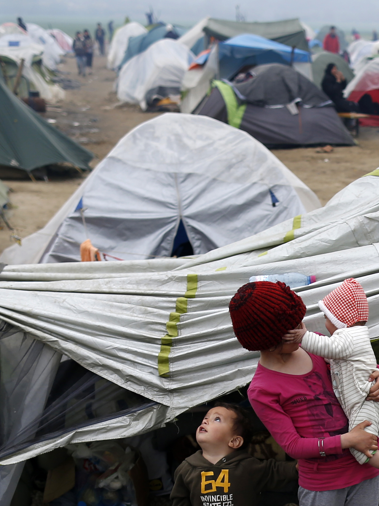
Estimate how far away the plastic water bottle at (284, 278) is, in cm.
263.3
